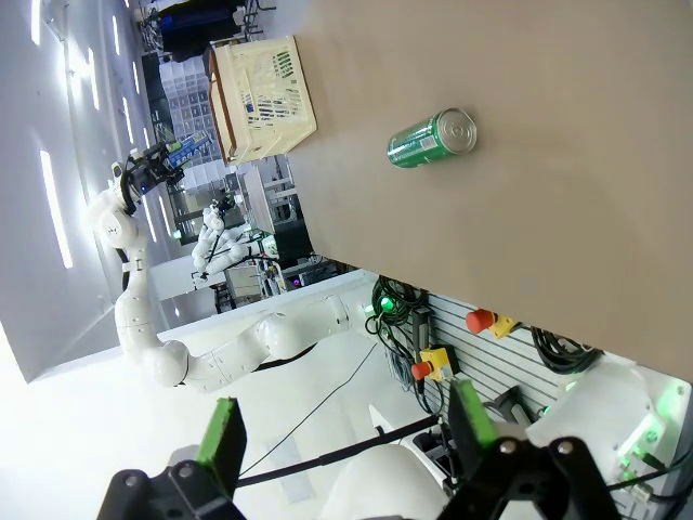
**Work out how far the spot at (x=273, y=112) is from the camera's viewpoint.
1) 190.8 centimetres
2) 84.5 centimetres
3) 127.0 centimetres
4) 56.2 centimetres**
2

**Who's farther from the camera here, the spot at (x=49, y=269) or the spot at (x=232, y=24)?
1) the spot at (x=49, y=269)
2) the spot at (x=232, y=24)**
2

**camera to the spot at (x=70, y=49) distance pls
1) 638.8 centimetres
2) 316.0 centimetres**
2

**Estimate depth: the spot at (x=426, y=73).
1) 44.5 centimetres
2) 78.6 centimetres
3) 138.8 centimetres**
1

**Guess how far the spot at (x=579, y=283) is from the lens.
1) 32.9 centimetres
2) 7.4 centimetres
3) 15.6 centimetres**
1

